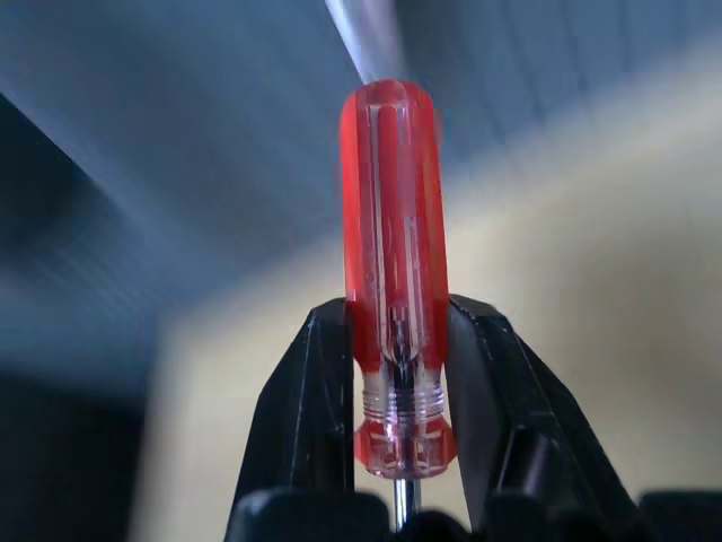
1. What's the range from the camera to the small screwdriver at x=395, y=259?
Depth: 9.6 cm.
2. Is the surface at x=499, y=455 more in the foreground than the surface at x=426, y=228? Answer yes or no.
yes
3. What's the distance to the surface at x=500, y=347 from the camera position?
I'd say 7.7 cm.
